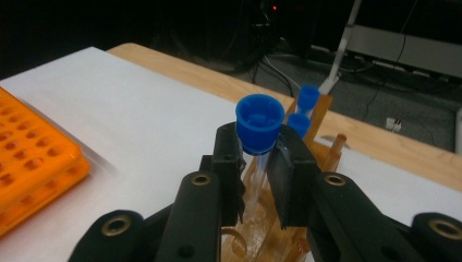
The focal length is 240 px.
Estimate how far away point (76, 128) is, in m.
0.34
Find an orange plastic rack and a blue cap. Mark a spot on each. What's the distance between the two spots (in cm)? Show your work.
Orange plastic rack: at (44, 164), depth ≈ 22.9 cm
Blue cap: at (258, 108), depth ≈ 7.6 cm
Gap in the image plane ≈ 19.5 cm
Depth gap = 22.9 - 7.6 = 15.3 cm
Straight-line distance = sqrt(gap in the image plane^2 + depth gap^2) = sqrt(19.5^2 + 15.3^2) = 24.8 cm
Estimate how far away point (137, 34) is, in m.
1.43
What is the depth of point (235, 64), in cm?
170.6
